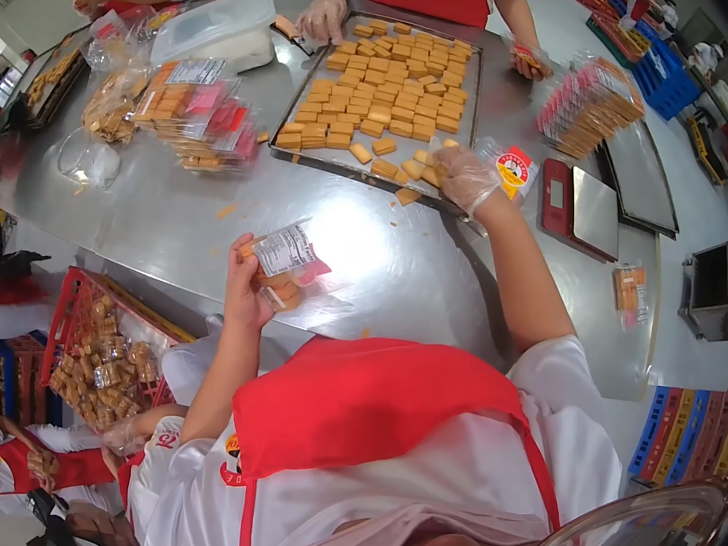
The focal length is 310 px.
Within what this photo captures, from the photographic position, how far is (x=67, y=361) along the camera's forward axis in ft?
2.979

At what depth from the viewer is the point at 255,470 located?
0.626 ft

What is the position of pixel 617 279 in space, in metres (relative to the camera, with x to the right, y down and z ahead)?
(0.508, 0.011, 0.451)

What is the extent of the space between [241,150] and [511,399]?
0.460 meters

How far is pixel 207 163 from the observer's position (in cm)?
41.2

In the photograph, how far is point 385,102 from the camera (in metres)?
0.469

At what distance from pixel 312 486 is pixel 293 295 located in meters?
0.253

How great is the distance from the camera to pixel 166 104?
0.919 ft

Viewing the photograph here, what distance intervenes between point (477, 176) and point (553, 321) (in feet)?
0.689

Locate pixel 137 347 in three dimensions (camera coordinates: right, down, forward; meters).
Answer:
(-0.880, 0.293, 0.932)

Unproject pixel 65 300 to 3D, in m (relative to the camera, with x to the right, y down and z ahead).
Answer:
(-1.564, 0.141, 1.027)

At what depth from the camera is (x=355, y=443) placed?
0.209m

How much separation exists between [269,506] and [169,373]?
31.02 inches

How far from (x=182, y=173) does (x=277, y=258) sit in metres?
0.302

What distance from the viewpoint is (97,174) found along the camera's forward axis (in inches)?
16.64

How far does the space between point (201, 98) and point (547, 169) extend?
58.0 centimetres

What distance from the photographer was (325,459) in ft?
0.649

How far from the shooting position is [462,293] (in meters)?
0.442
